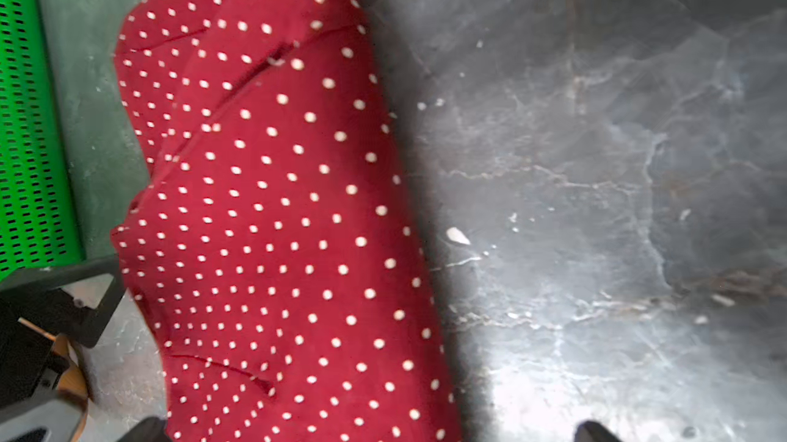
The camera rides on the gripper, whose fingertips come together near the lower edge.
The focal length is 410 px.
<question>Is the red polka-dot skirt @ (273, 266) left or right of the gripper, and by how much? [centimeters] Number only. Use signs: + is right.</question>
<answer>-4.8</answer>
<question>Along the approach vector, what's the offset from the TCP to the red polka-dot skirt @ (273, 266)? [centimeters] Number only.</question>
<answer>9.3</answer>
